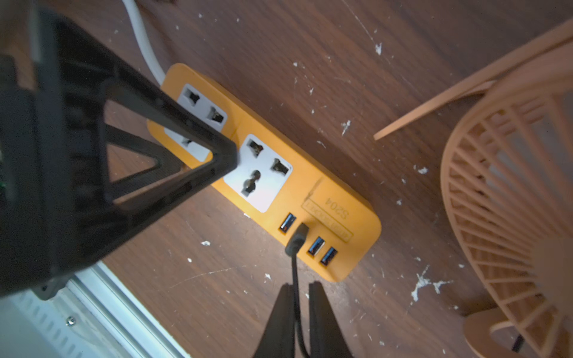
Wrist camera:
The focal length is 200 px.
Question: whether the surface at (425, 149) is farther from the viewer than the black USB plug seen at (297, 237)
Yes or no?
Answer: Yes

